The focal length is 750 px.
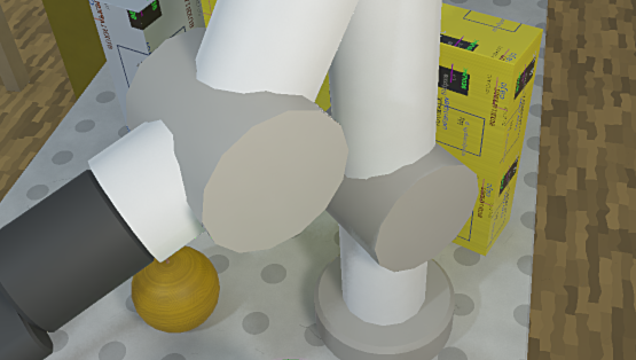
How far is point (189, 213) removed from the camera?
37.1 cm

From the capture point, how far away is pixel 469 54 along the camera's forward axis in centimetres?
54.3

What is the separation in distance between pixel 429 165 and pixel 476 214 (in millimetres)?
193

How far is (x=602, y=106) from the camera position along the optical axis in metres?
1.848

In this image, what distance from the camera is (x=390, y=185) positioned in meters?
0.463

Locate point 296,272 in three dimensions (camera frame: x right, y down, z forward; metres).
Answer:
(-0.020, 0.082, 0.666)

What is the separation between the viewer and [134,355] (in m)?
0.611

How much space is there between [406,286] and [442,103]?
0.145 meters

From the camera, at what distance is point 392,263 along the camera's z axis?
0.494 meters

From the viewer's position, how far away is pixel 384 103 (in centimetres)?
42.9

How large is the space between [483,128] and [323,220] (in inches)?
7.67

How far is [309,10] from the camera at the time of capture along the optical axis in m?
0.346

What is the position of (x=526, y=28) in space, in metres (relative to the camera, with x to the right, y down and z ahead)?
(0.153, -0.112, 0.558)

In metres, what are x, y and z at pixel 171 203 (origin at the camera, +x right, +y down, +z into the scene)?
(-0.072, 0.012, 0.364)

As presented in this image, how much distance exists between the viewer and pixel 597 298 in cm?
143.7
